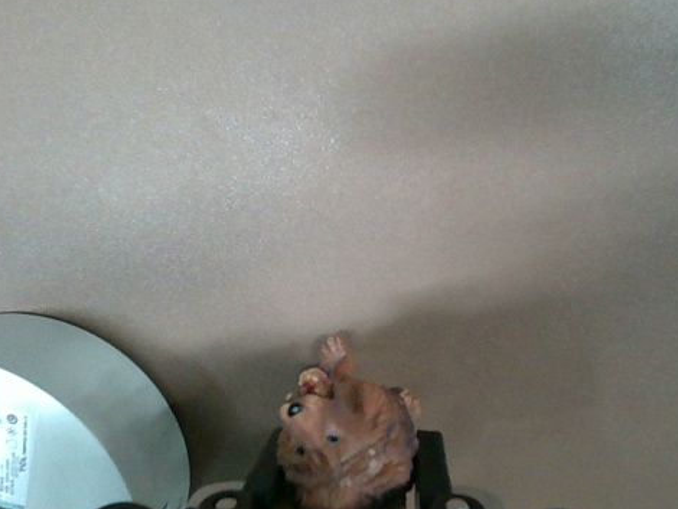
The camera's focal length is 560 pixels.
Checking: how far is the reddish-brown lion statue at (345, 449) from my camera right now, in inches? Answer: About 4.7in
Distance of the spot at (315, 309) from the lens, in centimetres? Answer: About 19.2cm
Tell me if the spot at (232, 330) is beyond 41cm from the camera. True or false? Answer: False
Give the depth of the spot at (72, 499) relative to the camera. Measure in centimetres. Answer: About 18.4cm
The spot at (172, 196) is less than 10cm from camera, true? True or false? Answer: False
